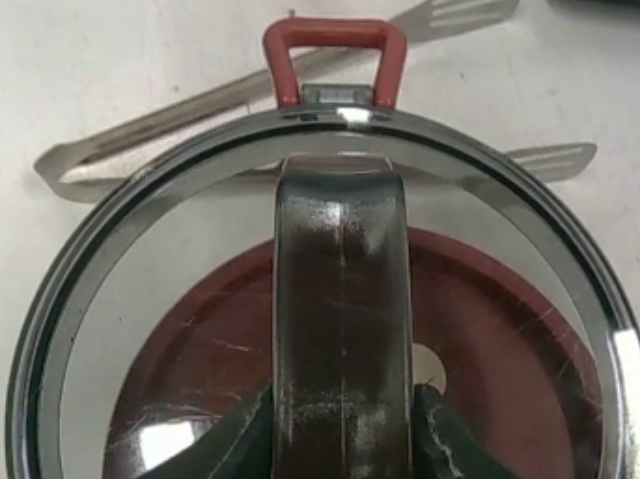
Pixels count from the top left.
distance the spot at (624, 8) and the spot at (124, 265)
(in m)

~0.381 meters

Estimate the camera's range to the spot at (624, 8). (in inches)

~17.3 inches

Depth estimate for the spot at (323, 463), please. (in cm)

~11.8 centimeters

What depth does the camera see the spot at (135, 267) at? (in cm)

~17.0 centimeters

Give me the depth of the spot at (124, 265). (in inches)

~6.7 inches

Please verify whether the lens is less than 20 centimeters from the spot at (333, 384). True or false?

true

